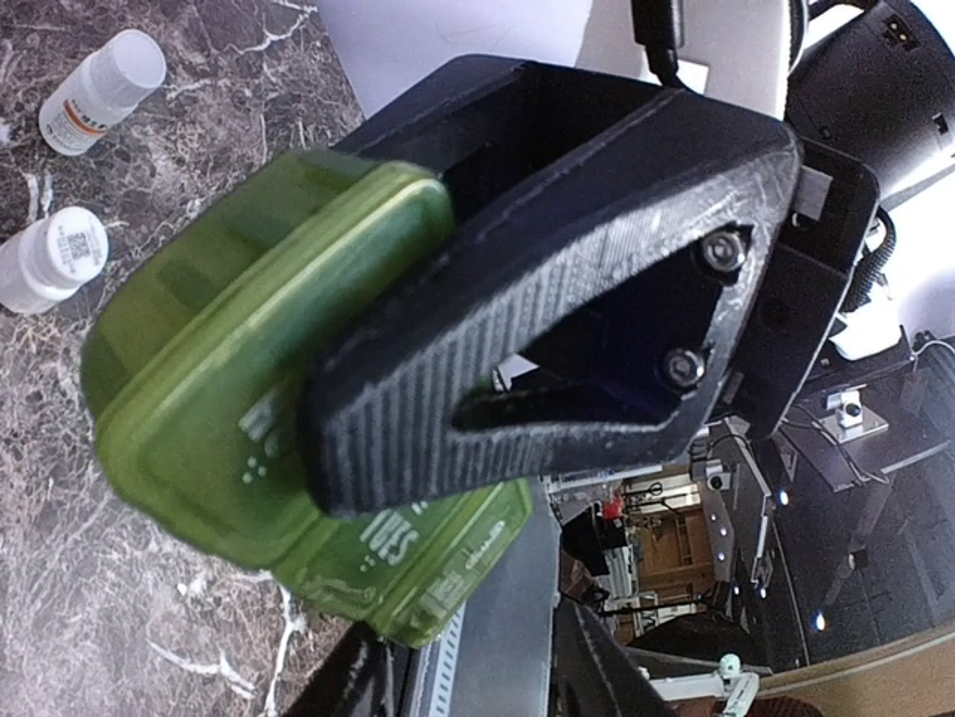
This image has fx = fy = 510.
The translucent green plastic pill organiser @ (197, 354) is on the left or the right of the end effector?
Left.
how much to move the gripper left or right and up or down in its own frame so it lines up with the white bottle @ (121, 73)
0.130 metres to the left / 0.127 metres up.
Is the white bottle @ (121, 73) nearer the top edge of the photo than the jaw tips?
Yes.
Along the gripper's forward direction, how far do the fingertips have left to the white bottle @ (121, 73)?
0.107 metres.
